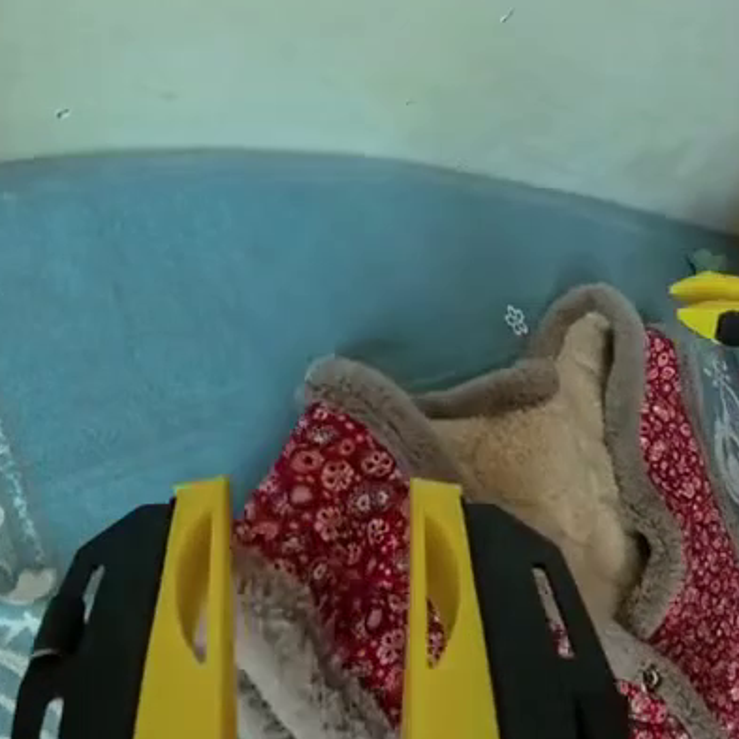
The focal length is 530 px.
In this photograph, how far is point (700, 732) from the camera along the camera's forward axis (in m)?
0.272

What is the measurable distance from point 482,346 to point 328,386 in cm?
15.4

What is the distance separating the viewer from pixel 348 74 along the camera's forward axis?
13.67 inches

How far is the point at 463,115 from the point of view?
0.426 meters

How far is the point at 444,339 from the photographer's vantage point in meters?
0.363

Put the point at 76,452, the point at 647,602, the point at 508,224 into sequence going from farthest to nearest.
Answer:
the point at 508,224, the point at 647,602, the point at 76,452

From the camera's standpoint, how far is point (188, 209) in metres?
0.313

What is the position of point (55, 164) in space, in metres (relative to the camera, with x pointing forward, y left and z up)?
(0.287, 0.187, 0.138)

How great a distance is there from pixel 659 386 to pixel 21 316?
480 mm

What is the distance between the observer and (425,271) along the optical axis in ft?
1.260

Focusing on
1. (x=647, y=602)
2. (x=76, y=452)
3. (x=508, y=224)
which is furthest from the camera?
(x=508, y=224)

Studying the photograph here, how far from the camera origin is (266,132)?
360mm

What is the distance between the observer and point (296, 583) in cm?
21.4

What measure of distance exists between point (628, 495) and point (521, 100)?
33.4cm

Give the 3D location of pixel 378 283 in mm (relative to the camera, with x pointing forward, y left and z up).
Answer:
(356, -7, 58)

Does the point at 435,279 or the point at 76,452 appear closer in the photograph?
the point at 76,452

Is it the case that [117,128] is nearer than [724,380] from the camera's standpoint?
Yes

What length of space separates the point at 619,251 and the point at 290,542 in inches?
20.95

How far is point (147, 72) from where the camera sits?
0.913 feet

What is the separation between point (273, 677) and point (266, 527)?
68 mm

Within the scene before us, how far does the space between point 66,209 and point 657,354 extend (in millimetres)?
475

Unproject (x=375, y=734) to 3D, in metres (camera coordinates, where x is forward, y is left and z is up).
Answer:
(0.201, -0.006, -0.163)
